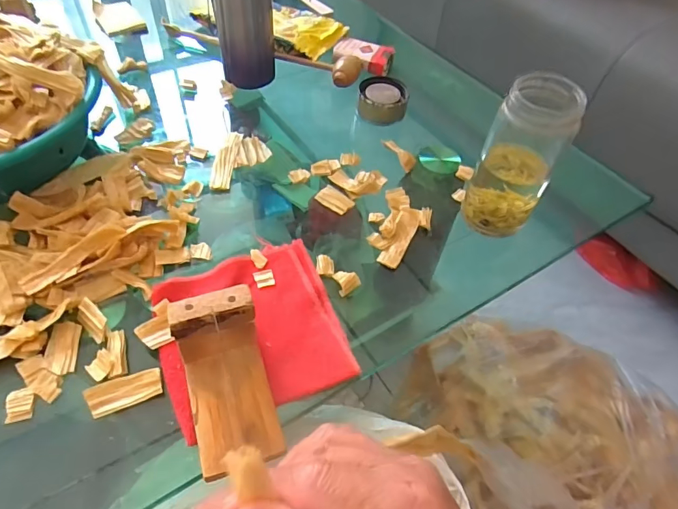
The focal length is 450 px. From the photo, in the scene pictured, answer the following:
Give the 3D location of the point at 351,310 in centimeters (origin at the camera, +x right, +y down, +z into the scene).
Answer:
(1.9, 8.9, 70.4)

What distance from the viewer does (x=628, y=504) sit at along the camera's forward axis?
23.91 inches

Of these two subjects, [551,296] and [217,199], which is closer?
[217,199]

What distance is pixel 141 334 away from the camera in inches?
14.62

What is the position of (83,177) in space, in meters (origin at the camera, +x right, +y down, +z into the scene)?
(-0.271, -0.081, 0.462)

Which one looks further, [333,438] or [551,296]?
[551,296]

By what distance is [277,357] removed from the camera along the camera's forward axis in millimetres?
381

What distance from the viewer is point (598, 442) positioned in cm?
62.3

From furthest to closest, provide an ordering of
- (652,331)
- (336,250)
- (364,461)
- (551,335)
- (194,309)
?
(652,331) → (551,335) → (336,250) → (194,309) → (364,461)

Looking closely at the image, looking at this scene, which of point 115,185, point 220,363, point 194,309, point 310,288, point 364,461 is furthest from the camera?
point 115,185

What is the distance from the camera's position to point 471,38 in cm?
102.3

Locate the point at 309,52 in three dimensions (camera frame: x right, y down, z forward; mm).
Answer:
(-43, -293, 648)

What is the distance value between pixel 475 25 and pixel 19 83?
91.7 cm

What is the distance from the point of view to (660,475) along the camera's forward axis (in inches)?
26.79

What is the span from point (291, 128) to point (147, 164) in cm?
57.4

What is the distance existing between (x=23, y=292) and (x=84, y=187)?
5.05 inches

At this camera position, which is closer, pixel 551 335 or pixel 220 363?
pixel 220 363

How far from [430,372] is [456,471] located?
182 mm

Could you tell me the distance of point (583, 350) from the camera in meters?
0.775

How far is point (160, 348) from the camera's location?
370 millimetres

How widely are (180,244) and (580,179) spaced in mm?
531

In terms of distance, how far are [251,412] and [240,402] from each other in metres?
0.013

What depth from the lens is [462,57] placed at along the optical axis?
1054mm
